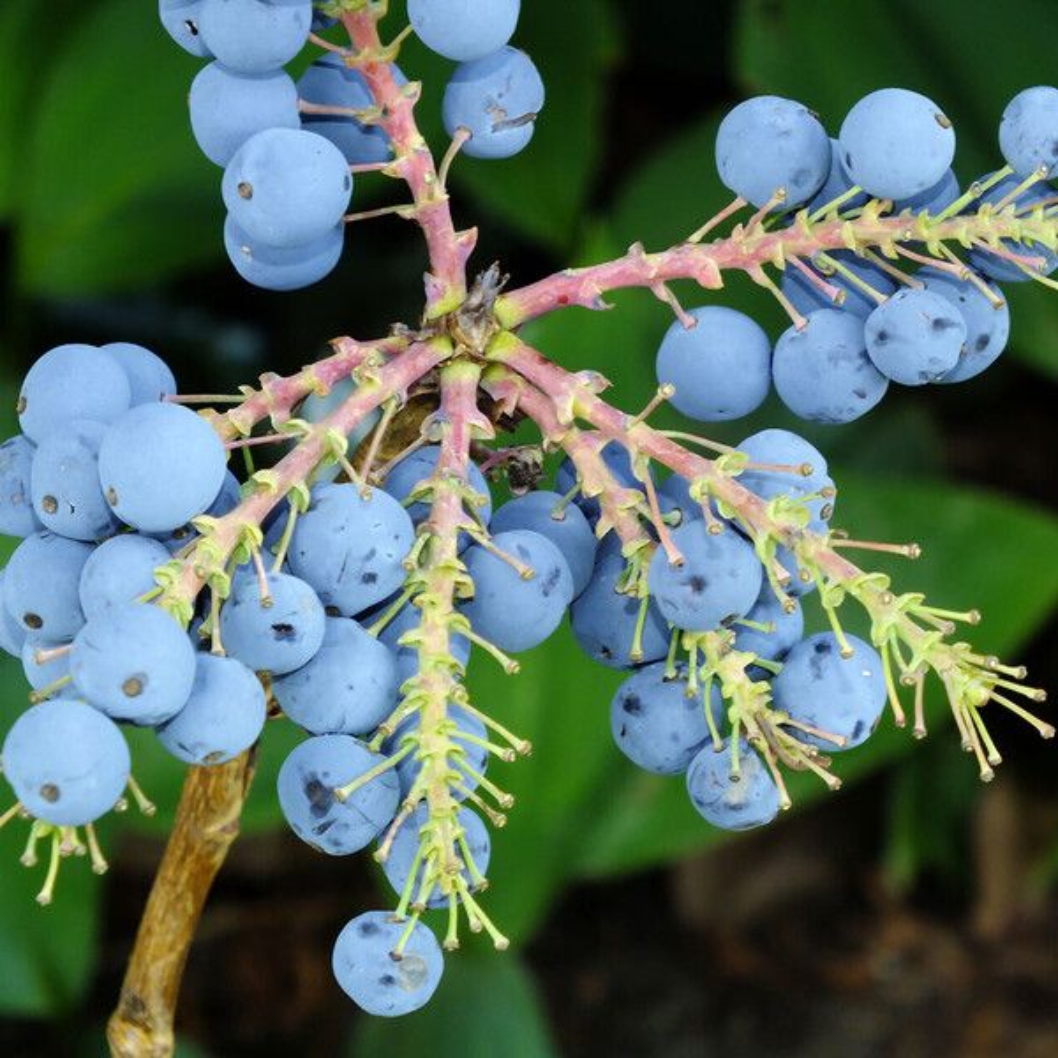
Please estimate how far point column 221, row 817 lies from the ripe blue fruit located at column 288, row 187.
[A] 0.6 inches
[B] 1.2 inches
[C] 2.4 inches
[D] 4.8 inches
[C] 2.4 inches

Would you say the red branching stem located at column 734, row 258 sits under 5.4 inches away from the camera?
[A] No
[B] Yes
[A] No

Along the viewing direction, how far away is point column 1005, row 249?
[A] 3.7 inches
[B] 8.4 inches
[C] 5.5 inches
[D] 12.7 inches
[B] 8.4 inches

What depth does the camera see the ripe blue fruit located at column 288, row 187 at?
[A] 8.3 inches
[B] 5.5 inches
[A] 8.3 inches

